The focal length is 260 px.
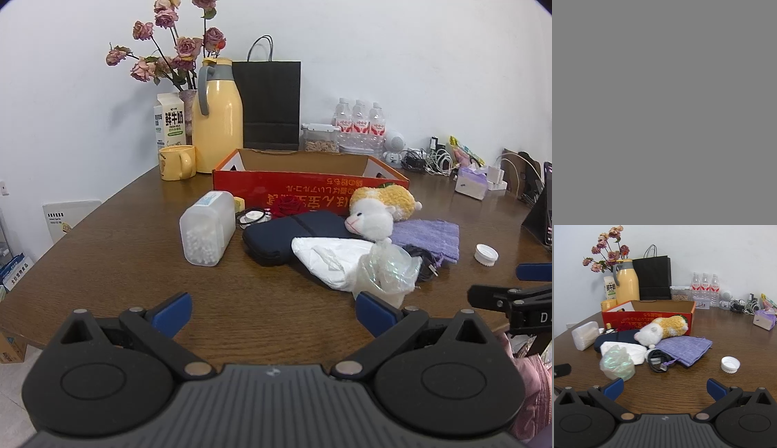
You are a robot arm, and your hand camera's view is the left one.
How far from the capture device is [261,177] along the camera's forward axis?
15.47 inches

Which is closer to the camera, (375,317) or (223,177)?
(375,317)

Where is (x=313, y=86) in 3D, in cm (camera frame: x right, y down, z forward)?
(13.4, -49.6, 78.1)

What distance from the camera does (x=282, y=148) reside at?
765 millimetres

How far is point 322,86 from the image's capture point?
2.564 ft

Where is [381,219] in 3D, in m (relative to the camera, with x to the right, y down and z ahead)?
(0.132, -0.014, 0.299)

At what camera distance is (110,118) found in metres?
0.782

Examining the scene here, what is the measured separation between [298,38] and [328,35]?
0.108 meters

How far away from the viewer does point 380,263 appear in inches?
8.12

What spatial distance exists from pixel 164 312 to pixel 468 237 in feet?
1.550

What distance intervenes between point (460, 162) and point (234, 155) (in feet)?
2.856

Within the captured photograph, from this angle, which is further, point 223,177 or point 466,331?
point 223,177

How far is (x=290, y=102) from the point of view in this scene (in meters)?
0.704

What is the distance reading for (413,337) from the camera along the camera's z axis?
74mm

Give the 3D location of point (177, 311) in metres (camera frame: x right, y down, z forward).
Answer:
(-0.049, 0.041, 0.119)

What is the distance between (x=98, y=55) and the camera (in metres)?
0.654

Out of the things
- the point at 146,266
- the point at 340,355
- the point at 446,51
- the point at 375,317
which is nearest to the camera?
the point at 375,317

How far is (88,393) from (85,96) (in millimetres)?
1150

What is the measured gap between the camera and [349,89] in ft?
2.572

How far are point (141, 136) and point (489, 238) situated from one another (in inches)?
42.64

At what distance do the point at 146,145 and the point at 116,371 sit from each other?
3.199 feet

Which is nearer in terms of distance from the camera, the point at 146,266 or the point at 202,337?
the point at 202,337

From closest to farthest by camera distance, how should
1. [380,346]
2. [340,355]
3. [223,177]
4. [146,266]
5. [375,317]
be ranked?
[380,346], [375,317], [340,355], [146,266], [223,177]
